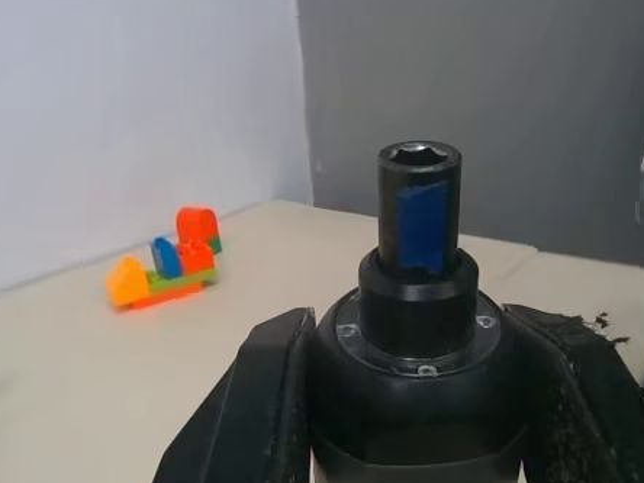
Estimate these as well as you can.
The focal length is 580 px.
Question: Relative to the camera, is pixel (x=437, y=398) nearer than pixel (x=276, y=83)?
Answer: yes

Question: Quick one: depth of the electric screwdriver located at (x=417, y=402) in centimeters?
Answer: 7.2

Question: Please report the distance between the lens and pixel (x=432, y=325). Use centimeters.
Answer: 7.4

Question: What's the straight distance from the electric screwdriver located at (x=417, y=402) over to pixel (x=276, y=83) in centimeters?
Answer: 80.1

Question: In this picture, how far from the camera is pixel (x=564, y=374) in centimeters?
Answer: 6.9

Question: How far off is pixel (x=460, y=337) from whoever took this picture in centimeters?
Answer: 7.6

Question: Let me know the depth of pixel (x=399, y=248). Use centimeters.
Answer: 7.5

